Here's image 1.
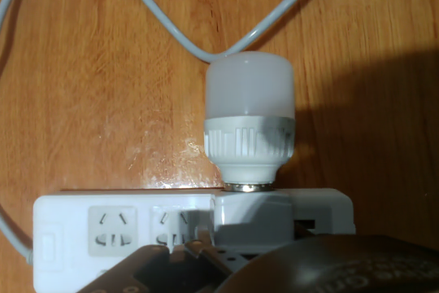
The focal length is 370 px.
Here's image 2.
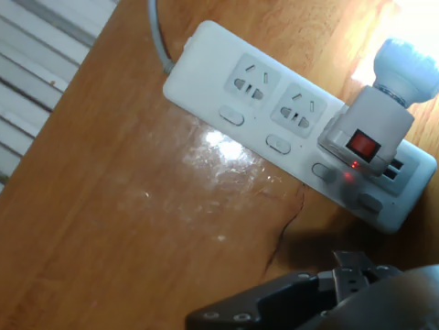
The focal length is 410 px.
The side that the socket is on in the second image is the right.
